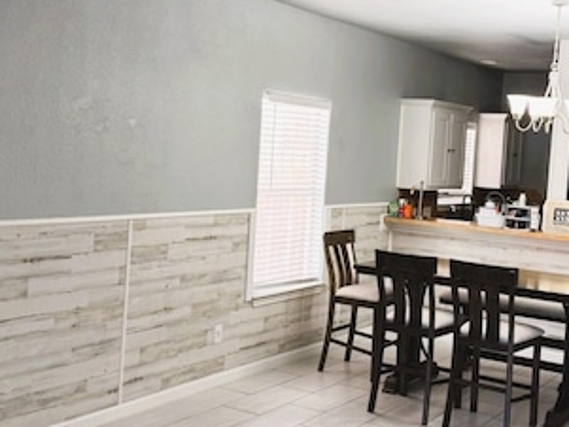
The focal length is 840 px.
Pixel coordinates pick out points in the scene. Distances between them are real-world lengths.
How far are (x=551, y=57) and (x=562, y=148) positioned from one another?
136cm

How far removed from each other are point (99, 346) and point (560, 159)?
13.4ft

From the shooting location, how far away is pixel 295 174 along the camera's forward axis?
6.37 metres

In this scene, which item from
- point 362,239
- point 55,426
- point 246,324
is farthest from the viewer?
point 362,239

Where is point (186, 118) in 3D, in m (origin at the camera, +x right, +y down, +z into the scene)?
(-0.60, -0.60, 5.36)

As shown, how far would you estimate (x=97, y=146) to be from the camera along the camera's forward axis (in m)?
4.81

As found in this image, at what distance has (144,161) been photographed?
5.10m

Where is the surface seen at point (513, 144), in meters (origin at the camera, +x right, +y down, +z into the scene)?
(2.54, -0.77, 9.08)

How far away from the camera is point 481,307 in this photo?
490 cm

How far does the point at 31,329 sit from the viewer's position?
14.9 feet

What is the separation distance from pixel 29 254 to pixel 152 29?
1510 millimetres

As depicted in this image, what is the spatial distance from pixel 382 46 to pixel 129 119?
2974mm

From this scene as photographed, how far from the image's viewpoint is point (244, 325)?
5983mm

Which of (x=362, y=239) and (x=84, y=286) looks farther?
(x=362, y=239)

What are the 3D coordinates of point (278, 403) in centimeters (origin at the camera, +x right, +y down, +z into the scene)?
(-3, 121, 542)

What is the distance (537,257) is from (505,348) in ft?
6.47

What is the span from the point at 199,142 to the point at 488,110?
5.04 m

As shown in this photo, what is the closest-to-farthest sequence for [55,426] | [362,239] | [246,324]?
[55,426]
[246,324]
[362,239]

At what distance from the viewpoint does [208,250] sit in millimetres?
5595

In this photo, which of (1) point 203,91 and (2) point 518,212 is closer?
(1) point 203,91

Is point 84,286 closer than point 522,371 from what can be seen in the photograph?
Yes

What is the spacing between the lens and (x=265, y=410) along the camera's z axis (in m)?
5.27

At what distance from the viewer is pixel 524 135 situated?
9.48 m
